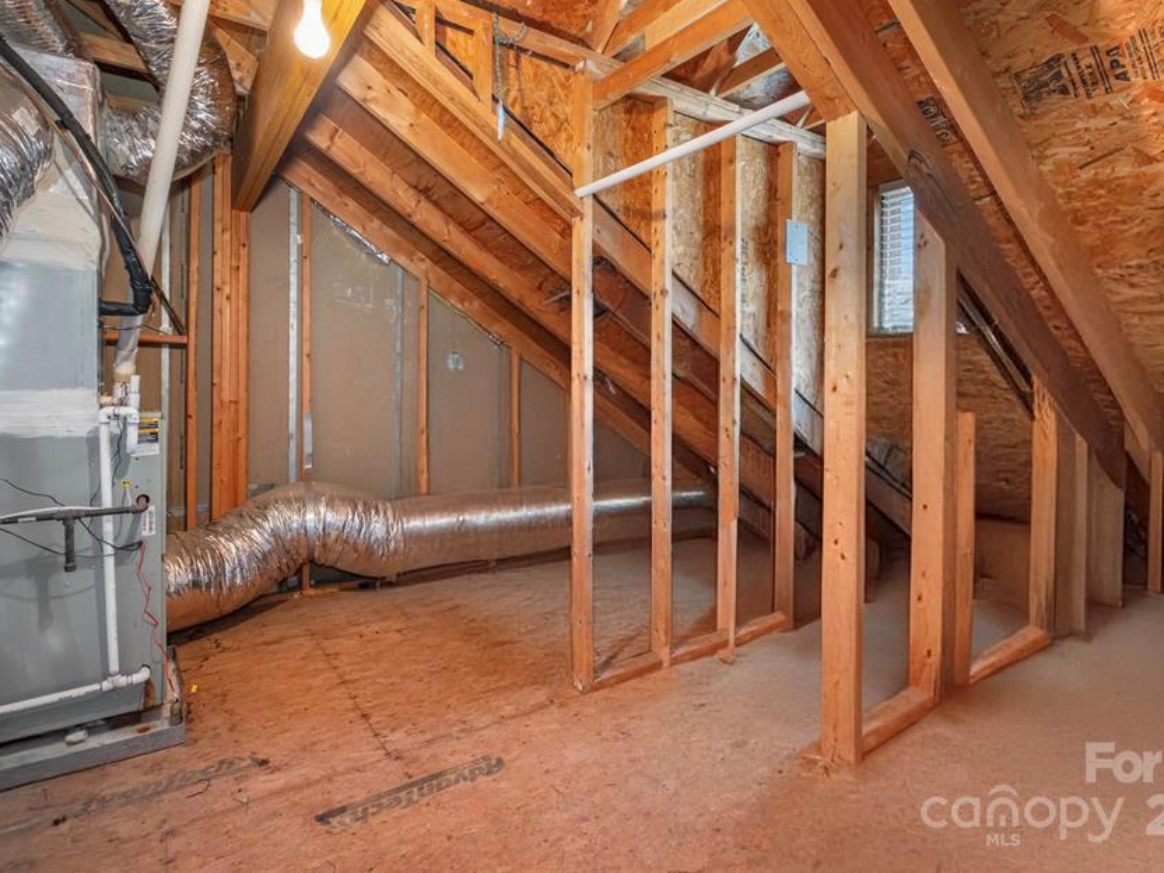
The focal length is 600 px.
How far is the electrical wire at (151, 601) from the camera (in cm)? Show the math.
Opposite edges: (144, 540), (151, 663)
Physical span ~ 38.9 cm
Apparent span = sqrt((151 - 144)**2 + (663 - 540)**2) = 123 px
Depth = focal length * physical span / apparent span = 600 * 38.9 / 123 = 189.8 cm
